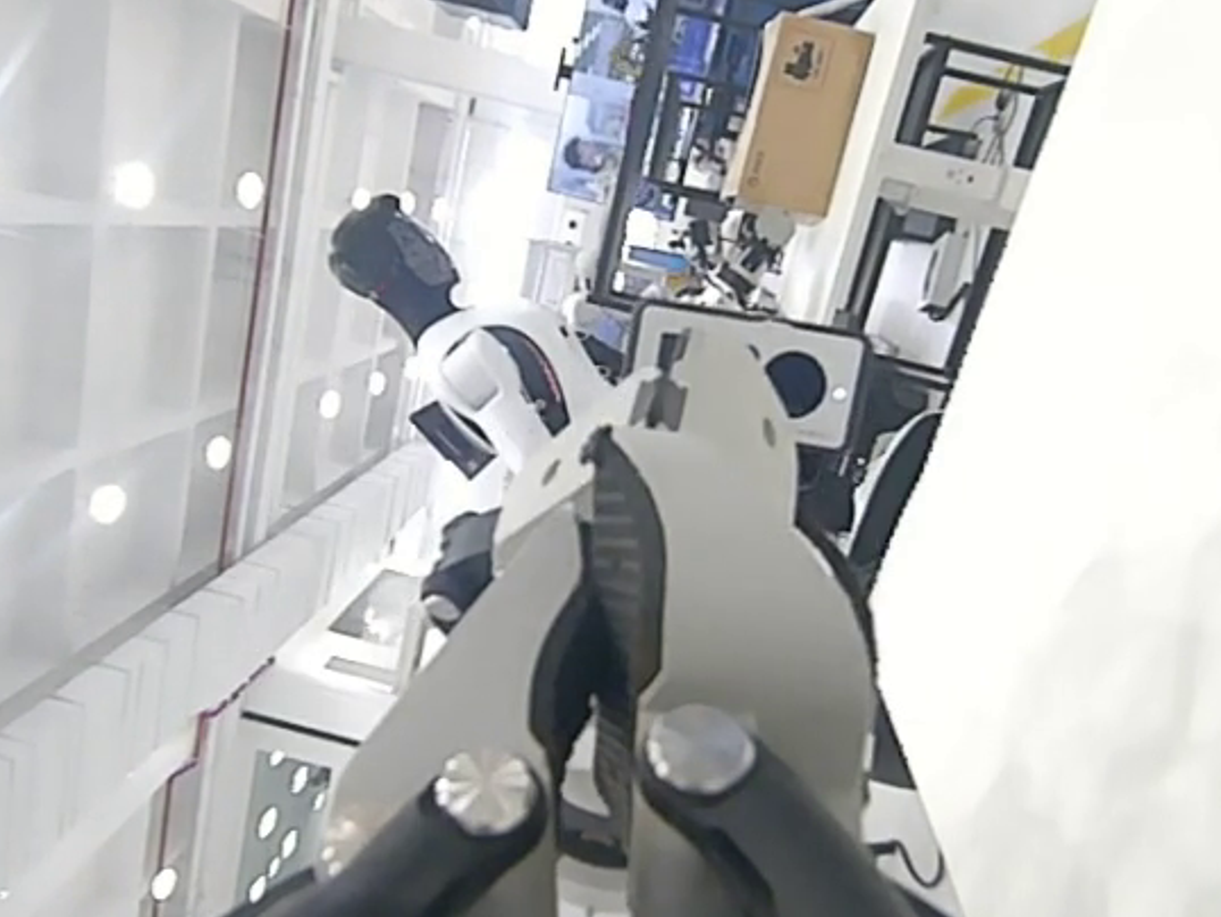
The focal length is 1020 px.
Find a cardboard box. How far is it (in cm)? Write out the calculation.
Location: (815, 64)
Endpoints: (774, 207), (824, 21)
Size in pixels = √((824 − 774)² + (207 − 21)²) = 193 px
Actual size ≈ 31.7 cm
Depth = focal length × actual size ÷ size in pixels = 1020 × 31.7 ÷ 193 = 167.5 cm
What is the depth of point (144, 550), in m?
4.902
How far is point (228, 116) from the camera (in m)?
4.710
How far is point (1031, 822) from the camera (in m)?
0.372
